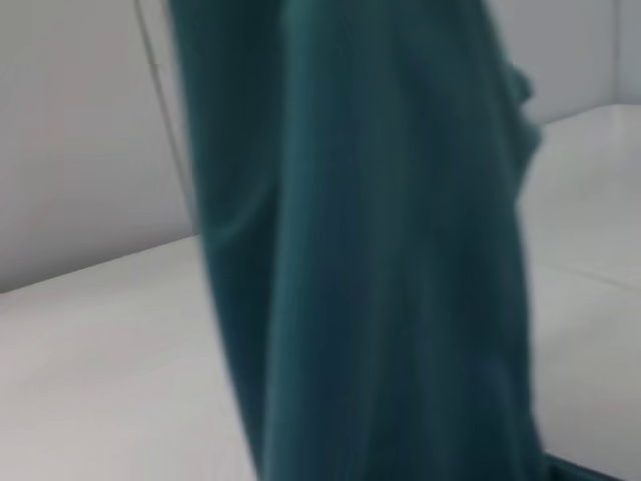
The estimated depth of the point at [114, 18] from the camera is 0.65 m.
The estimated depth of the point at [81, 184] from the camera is 0.67 m.
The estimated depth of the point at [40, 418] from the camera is 0.40 m.
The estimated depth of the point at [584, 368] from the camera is 0.36 m.
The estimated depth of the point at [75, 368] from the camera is 0.46 m.
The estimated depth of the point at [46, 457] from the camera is 0.36 m.
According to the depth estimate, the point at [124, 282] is 0.61 m from the camera.
